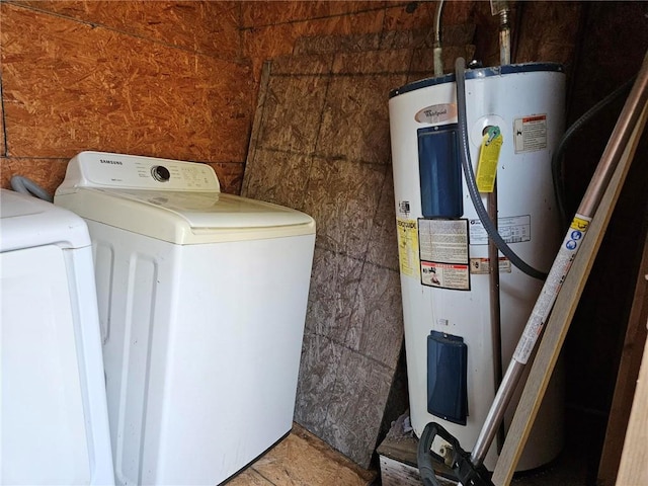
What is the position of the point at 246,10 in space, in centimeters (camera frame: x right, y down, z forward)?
(-38, -114, 205)

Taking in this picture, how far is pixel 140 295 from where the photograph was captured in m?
1.19

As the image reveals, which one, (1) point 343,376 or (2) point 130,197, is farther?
(1) point 343,376

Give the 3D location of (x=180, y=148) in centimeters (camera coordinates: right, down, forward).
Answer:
(-64, -42, 186)

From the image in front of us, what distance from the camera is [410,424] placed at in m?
1.49

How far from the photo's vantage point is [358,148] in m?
1.68

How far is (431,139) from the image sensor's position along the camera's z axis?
1.13 metres

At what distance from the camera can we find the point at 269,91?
78.7 inches

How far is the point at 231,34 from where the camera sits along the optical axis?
2023 millimetres

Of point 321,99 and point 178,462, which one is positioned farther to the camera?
point 321,99

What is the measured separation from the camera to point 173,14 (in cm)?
175

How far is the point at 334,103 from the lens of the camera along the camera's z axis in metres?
1.77

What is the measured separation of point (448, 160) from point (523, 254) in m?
0.33

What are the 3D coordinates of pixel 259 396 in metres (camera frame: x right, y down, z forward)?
(-0.23, 0.55, 1.51)

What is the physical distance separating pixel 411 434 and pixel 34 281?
1222mm

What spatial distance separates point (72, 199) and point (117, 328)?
1.51 ft

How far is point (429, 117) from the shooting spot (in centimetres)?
112

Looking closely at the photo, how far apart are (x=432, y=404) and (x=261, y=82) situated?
162 centimetres

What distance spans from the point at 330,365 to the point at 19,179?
1282 mm

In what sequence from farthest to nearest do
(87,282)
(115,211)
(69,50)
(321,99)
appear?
1. (321,99)
2. (69,50)
3. (115,211)
4. (87,282)

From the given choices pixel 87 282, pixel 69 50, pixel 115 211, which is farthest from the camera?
pixel 69 50

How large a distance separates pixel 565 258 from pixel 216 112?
5.32ft

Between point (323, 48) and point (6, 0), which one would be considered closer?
point (6, 0)
